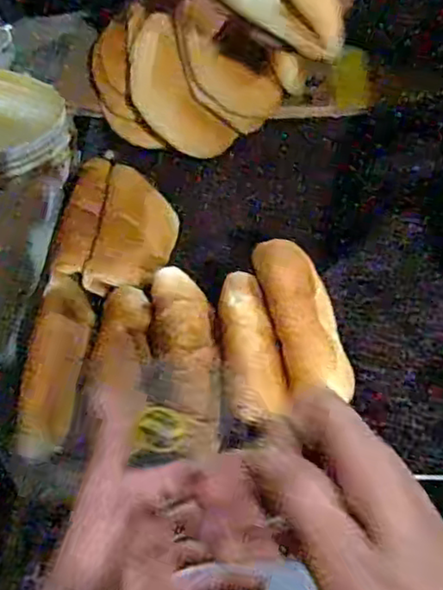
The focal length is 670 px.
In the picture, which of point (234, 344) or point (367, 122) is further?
point (367, 122)

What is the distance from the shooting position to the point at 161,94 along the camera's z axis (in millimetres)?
645

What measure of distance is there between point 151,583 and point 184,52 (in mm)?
463

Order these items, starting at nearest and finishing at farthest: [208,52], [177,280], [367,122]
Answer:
[177,280] → [208,52] → [367,122]

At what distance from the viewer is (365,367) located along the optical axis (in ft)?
2.25

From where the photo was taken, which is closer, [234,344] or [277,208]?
[234,344]

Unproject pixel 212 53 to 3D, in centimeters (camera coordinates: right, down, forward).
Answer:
(-0.9, -23.5, 63.3)

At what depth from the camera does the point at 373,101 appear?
68.9 cm

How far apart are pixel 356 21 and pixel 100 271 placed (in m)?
0.36

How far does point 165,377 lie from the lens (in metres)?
0.53

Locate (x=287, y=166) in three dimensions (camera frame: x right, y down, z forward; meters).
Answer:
(0.072, -0.141, 0.724)

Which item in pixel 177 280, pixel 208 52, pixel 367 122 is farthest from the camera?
pixel 367 122

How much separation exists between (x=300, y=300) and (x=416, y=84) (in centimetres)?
28.1

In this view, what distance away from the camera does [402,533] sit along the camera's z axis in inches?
9.74

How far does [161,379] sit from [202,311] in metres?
0.06

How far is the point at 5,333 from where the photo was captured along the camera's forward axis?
655 mm

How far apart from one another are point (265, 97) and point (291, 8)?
196 millimetres

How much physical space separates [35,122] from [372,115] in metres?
0.44

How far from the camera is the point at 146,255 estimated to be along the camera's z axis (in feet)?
2.08

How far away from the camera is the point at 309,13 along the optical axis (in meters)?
0.49

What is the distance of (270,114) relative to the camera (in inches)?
27.47

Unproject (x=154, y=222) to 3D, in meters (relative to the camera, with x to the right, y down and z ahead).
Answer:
(-0.065, -0.072, 0.644)

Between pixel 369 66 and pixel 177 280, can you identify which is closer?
pixel 177 280
